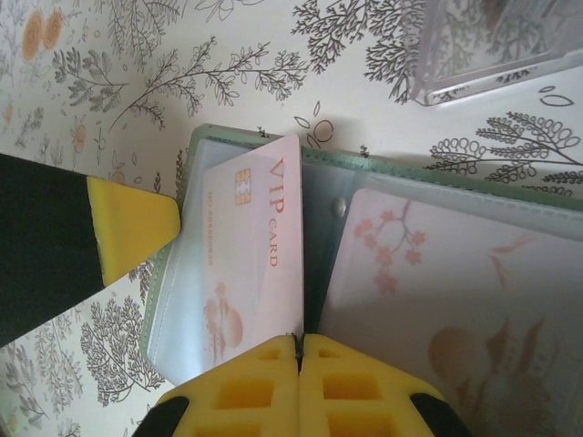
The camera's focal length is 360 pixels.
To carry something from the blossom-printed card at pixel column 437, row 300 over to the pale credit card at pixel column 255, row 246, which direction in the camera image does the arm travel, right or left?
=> left
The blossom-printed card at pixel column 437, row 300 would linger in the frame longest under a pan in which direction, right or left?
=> right
